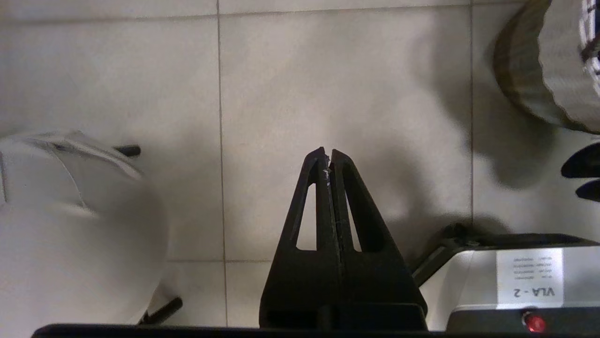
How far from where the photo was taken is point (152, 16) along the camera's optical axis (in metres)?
0.72

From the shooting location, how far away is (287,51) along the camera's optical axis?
71.0cm

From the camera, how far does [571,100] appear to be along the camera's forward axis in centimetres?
45.6

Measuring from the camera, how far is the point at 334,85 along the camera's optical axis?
71.1cm

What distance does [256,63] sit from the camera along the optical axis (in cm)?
71.5

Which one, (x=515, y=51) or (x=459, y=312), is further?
(x=515, y=51)

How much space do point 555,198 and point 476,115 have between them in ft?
0.87

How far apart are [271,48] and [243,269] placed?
0.53m

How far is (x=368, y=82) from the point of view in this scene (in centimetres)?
70.6

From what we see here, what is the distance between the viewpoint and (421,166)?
0.71 m

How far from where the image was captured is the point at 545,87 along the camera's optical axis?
50.1cm

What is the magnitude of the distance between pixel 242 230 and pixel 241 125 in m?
0.25

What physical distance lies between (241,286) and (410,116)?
0.57 metres

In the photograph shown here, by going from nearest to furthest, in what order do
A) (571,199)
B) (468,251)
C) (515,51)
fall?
(468,251), (515,51), (571,199)

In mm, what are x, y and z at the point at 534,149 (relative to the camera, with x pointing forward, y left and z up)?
(695, -534, 47)

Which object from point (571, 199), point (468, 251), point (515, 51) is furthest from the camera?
point (571, 199)

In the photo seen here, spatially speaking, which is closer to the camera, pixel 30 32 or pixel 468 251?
pixel 468 251

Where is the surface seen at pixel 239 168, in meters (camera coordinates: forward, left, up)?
(0.729, 0.149, 0.003)

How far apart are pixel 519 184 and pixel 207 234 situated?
0.74 metres

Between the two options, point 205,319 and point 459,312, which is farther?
point 205,319

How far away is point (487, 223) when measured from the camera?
711mm

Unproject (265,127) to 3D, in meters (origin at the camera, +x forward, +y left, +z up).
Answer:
(0.722, 0.085, 0.101)

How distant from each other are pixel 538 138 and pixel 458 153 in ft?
0.60
